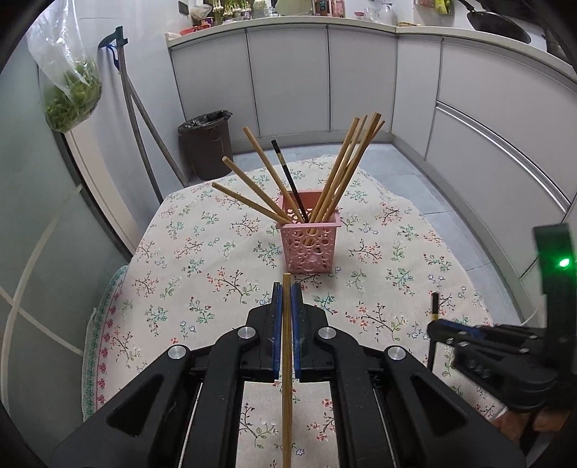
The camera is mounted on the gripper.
**Question:** Which one is closer up, point (184, 258) or point (392, 148)?
**Answer:** point (184, 258)

**Question:** Is point (302, 202) nearer to the camera than point (299, 69), or the other way round?
**Answer:** point (302, 202)

**Question:** Which is further into the scene, point (443, 247) or point (188, 88)?
**Answer:** point (188, 88)

**Question:** Estimate the camera's range to point (198, 132). Use centimeters. Digits only.
**Answer:** 85.7

